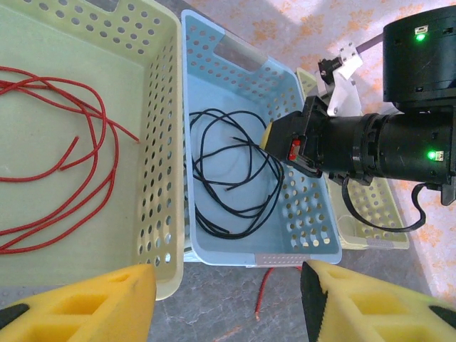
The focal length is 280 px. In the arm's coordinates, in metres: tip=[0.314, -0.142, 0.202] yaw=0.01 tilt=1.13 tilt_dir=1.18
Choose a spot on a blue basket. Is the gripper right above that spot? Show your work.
Blue basket: at (314, 221)
Where the gripper would land: (80, 310)
Gap right in the picture ≈ 0.242 m
Gap up in the picture ≈ 0.112 m
Picture right, in the arm's axes = (cos(yaw), sin(yaw)) = (cos(0.01), sin(0.01)) = (1.000, 0.010)
Picture up, in the arm's axes = (-sin(yaw), cos(yaw)) = (-0.010, 1.000)
Move = gap right × picture right + gap up × picture up = 0.242 × (1.000, 0.010) + 0.112 × (-0.010, 1.000) = (0.241, 0.114) m
New position = tip + move = (0.314, -0.142) + (0.241, 0.114) = (0.555, -0.028) m
Distance to move = √(0.241² + 0.114²) = 0.267 m
Lined up (within 0.02 m)? 0.267 ≥ 0.02, so no
